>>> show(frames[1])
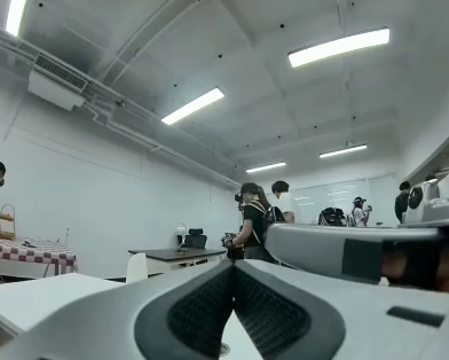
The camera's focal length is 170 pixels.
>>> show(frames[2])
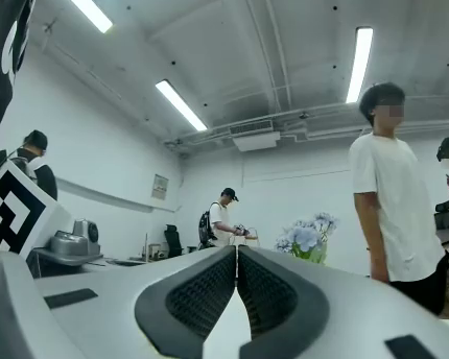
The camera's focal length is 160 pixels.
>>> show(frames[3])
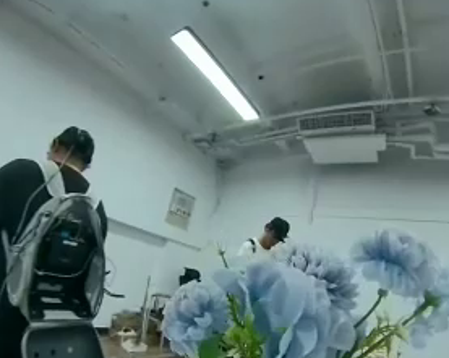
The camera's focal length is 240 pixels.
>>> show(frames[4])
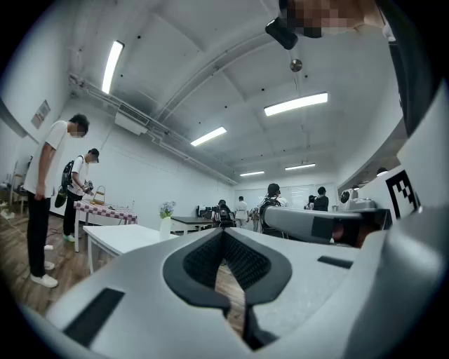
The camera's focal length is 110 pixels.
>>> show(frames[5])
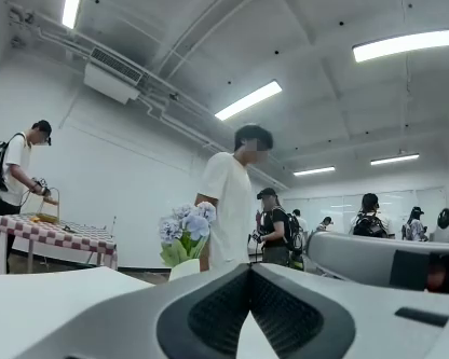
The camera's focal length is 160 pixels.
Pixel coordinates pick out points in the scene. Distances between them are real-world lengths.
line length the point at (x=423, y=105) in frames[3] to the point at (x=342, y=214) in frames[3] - 5.2 ft.
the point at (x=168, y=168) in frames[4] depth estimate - 11.3 ft.
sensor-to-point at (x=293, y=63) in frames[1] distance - 5.3 ft.
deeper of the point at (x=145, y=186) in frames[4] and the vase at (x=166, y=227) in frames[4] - The point at (x=145, y=186) in frames[4].
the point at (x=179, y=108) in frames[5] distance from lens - 11.1 ft.
